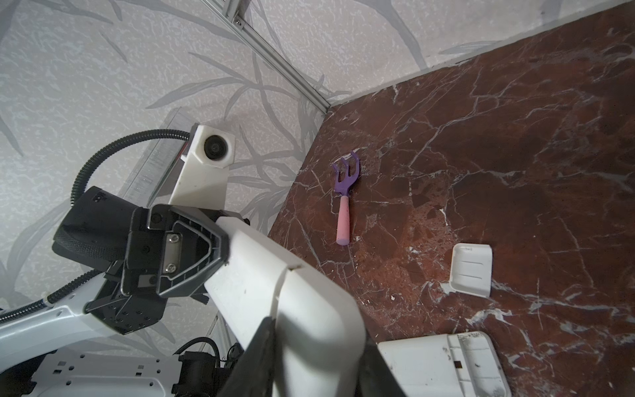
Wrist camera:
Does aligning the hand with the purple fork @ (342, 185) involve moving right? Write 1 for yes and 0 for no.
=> 1
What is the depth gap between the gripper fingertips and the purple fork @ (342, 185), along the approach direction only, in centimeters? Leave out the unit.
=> 41.4
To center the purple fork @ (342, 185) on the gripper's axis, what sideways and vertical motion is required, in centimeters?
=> right by 8.3 and down by 11.7
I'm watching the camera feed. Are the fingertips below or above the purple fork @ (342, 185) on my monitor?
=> below
